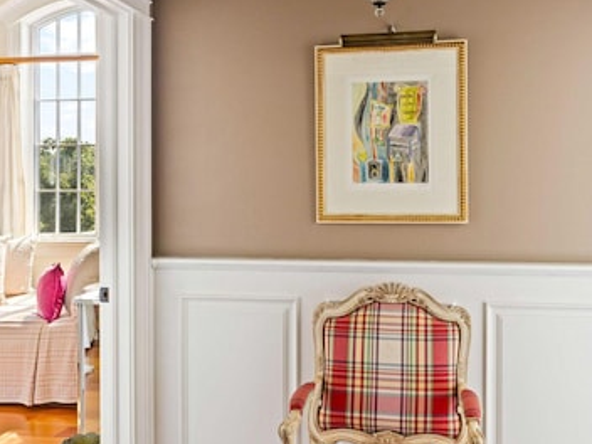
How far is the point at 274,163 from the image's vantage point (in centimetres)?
268

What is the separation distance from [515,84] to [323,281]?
1.13 metres

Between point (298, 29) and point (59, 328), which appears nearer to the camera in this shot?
point (298, 29)

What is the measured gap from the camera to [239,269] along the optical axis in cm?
270

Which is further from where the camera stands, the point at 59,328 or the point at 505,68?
the point at 59,328

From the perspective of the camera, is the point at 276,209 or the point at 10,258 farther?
the point at 10,258

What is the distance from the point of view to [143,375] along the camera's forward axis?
273 centimetres

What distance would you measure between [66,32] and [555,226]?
454 centimetres

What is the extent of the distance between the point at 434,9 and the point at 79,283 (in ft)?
8.75

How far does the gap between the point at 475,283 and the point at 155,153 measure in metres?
1.49

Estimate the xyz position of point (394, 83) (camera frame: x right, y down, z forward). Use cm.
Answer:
(41, -58, 253)

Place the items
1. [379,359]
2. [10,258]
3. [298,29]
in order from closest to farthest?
[379,359] < [298,29] < [10,258]

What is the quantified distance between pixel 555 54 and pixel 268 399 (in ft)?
6.12

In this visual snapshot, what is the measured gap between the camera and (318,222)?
2.65 meters

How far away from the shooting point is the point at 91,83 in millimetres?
5383

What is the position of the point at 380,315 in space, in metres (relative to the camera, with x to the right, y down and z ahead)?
(0.31, 0.34, 2.22)

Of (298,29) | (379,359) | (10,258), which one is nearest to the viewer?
(379,359)

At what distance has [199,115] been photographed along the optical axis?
9.02 ft

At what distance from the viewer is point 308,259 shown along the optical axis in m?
2.65

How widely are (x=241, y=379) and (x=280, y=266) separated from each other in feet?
1.70

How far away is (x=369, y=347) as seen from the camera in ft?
7.22

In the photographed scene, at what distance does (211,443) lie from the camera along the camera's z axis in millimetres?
2761

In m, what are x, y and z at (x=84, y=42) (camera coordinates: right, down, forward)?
(-1.75, -1.51, 5.38)
